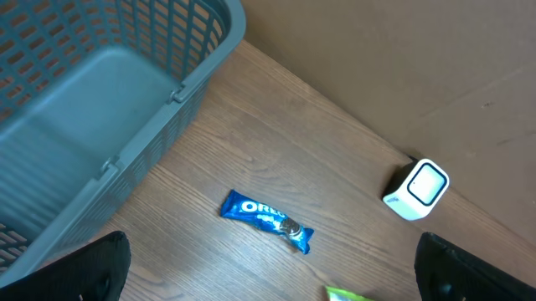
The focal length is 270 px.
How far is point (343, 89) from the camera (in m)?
0.661
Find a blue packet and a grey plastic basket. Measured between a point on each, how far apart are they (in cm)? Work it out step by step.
Blue packet: at (243, 209), depth ≈ 51.6 cm
Grey plastic basket: at (99, 103), depth ≈ 51.9 cm
Difference in the image plane ≈ 34.4 cm
Depth difference = 51.9 - 51.6 = 0.3 cm
Straight-line distance = sqrt(difference in the image plane^2 + depth difference^2) = sqrt(34.4^2 + 0.3^2) = 34.4 cm
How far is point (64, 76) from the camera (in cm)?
50.1
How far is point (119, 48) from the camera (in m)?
0.548
